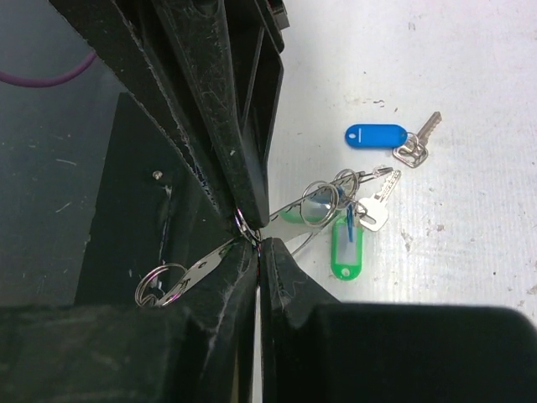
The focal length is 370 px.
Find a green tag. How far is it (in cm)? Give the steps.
Location: (345, 249)
Endpoints: (345, 280), (347, 228)
Span in pixels = sqrt((347 - 345)**2 + (280 - 228)**2) = 52 px
Actual span ~ 3.9 cm
Depth = focal length * actual span / span in pixels = 370 * 3.9 / 52 = 27.8 cm
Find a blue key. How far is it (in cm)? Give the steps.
Location: (365, 136)
Endpoints: (345, 136), (407, 136)
Span in pixels = 407 - 345 = 62 px
Actual span ~ 4.9 cm
Depth = focal length * actual span / span in pixels = 370 * 4.9 / 62 = 29.2 cm
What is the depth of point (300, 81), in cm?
33.0
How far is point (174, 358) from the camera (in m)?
0.04
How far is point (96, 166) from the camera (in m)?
0.34
